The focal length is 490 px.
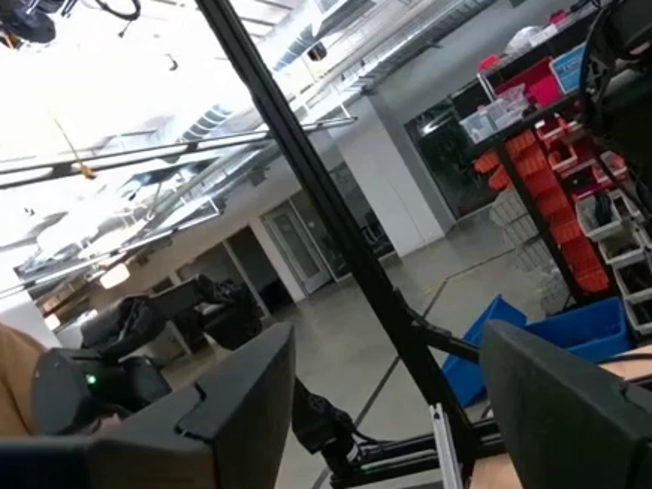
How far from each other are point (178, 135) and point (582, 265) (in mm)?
3728

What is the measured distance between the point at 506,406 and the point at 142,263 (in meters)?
5.99

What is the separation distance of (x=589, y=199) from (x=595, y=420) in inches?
92.25

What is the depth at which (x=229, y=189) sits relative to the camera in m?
5.65

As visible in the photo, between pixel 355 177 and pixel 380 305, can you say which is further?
pixel 355 177

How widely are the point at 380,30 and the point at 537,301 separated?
124.01 inches

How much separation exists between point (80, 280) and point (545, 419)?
234.75 inches

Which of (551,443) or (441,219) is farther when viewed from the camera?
(441,219)

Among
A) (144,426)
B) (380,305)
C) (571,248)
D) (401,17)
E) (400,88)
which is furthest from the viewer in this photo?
(400,88)

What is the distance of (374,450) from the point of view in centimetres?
86.1

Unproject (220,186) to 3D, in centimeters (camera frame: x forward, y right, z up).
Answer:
(565.3, -121.6, 67.2)

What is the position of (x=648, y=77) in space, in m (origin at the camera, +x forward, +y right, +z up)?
(0.459, 0.312, 0.162)

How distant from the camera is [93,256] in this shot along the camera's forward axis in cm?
542.4

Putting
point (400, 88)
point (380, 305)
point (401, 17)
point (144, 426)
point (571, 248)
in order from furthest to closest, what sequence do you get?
point (400, 88), point (401, 17), point (571, 248), point (380, 305), point (144, 426)

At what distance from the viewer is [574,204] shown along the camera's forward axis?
2214 millimetres

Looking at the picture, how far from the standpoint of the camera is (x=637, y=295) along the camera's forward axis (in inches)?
78.65

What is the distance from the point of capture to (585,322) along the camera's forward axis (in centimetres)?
223.9

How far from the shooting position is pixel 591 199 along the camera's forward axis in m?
2.10

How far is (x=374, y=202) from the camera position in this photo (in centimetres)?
576.8

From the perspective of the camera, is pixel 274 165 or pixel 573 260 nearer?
pixel 573 260

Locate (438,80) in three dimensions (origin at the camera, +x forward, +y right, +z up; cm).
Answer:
(539.6, 126.3, 183.4)

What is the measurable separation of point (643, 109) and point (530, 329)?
2.17 metres

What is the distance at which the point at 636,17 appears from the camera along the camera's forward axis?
36.4cm
